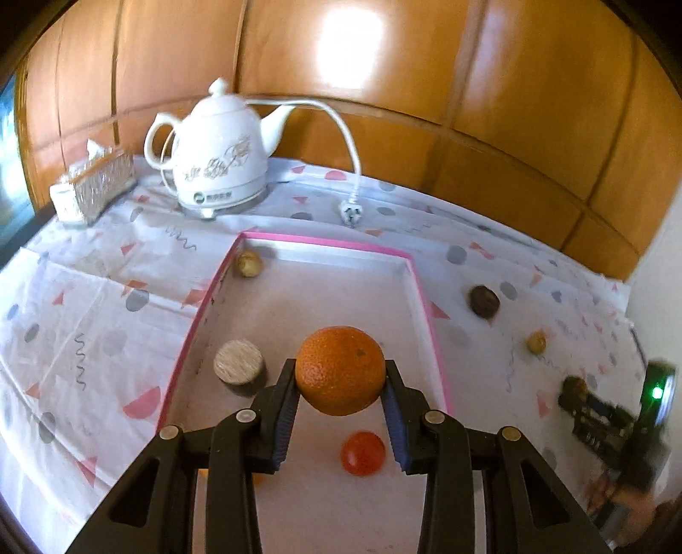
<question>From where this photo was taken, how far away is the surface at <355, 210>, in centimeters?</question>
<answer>36 centimetres.</answer>
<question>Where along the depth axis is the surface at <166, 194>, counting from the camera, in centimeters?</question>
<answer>36 centimetres.</answer>
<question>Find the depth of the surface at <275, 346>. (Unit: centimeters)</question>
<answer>20 centimetres.</answer>
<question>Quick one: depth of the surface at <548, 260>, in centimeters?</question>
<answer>43 centimetres.</answer>
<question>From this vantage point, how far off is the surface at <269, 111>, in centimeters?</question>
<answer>37 centimetres.</answer>
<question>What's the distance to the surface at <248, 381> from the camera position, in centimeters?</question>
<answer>15 centimetres.</answer>
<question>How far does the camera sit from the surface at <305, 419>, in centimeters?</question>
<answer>17 centimetres.</answer>
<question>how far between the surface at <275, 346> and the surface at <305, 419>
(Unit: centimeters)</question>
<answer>6 centimetres.</answer>
